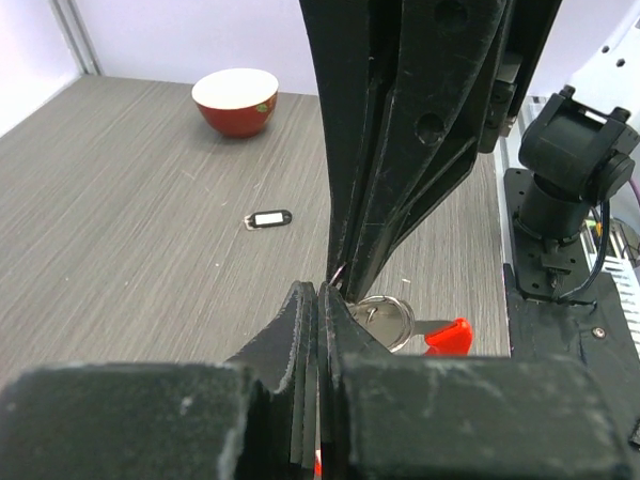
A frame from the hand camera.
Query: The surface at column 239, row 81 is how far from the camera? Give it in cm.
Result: Around 60.7 cm.
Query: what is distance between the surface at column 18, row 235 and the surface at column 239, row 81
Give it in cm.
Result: It's about 34.4 cm.
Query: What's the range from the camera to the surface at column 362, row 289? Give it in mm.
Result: Close to 165 mm.
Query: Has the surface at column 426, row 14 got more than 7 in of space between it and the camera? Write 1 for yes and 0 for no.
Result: 0
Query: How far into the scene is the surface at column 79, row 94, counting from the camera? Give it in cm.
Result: Looks like 70.2 cm.
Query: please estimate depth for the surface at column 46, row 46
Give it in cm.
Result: It's about 70.4 cm away.
